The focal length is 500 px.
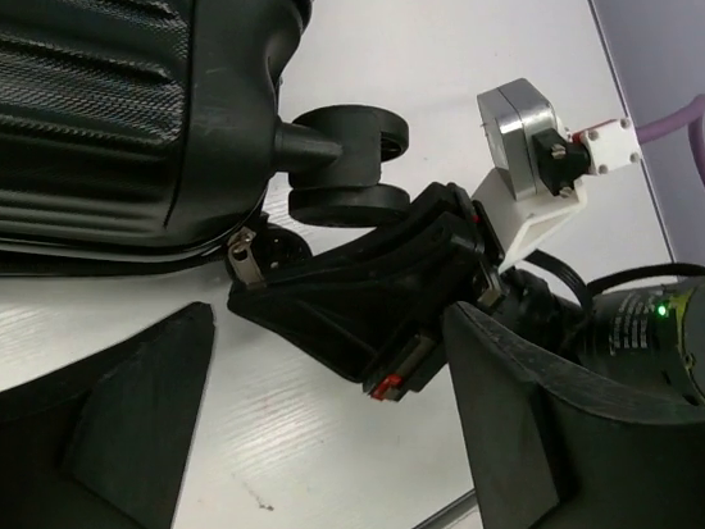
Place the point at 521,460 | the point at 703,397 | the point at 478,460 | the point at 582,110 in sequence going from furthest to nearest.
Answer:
the point at 582,110
the point at 703,397
the point at 478,460
the point at 521,460

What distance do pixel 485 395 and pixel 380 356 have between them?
5.93 inches

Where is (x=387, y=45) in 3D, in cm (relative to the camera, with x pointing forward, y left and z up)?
(45.1, -3.2, 19.9)

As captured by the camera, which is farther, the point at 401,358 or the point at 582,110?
the point at 582,110

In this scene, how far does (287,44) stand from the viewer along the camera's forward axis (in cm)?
19.0

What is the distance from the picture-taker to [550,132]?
20.3cm

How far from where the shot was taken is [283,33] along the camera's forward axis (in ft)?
0.60

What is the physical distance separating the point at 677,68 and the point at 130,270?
62.4 cm

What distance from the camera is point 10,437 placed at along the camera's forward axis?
0.199ft

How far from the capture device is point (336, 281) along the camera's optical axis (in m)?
0.25

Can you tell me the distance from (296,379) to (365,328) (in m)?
0.13

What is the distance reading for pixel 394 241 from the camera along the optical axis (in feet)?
0.81

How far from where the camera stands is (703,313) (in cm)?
21.1

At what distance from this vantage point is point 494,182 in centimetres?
23.9

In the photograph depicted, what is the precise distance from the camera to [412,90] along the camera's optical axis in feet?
1.50

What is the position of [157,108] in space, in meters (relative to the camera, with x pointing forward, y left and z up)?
(0.154, 0.061, 0.049)

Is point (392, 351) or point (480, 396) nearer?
point (480, 396)

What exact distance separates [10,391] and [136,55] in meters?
0.11

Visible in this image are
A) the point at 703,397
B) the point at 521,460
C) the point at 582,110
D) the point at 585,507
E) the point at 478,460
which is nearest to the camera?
the point at 585,507

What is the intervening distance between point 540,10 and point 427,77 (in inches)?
7.92

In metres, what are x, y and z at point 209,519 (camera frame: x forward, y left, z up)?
(0.326, 0.094, -0.167)

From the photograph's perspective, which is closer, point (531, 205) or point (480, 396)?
point (480, 396)

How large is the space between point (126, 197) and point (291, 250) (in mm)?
121
